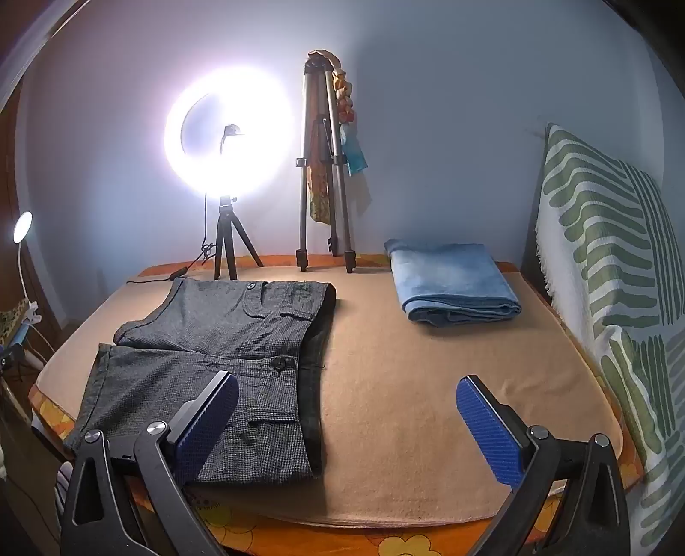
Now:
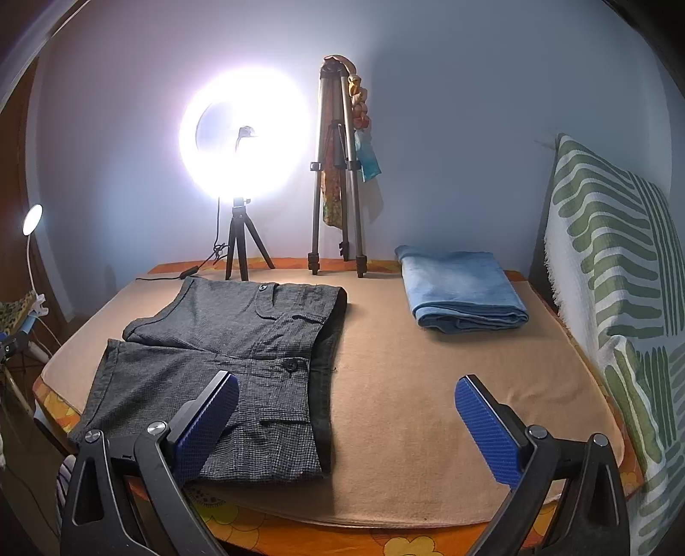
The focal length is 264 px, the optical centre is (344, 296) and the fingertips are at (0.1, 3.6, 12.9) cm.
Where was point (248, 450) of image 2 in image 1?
[238, 451]
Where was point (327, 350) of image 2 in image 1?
[316, 348]
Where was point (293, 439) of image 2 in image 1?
[282, 439]
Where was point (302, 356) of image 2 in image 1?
[290, 354]
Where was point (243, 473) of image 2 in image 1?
[233, 474]
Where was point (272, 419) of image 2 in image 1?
[260, 419]
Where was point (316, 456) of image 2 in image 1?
[305, 456]
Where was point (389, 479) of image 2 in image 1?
[382, 477]
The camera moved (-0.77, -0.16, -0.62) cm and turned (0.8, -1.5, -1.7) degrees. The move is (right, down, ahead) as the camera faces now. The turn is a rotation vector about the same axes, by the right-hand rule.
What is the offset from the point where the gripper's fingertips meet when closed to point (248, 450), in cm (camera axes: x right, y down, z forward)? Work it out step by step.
In image 1: (238, 451)
Lens distortion: too large to triangulate
Depth: about 22.8 cm
Right of the camera: about -10.0 cm
Down from the camera: about 16.1 cm
From the fingertips = (right, down, depth) - fingertips = (-10.0, 16.1, 22.8) - (0.1, 3.6, 12.9) = (-10.1, 12.5, 9.9) cm
Between the fingers? no
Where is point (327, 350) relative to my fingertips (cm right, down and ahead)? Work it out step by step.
In image 1: (316, 348)
Lens distortion: small
Corrected for the turn = (316, 348) rotated by (-0.8, 1.5, 1.7) degrees = (321, 351)
Disparity in x = 321 - 327 = -6 px, too small to triangulate
Depth: about 39.1 cm
Right of the camera: about -2.6 cm
Down from the camera: about 8.2 cm
From the fingertips = (right, down, depth) - fingertips = (-2.6, 8.2, 39.1) - (0.1, 3.6, 12.9) = (-2.7, 4.6, 26.2) cm
Between the fingers? no
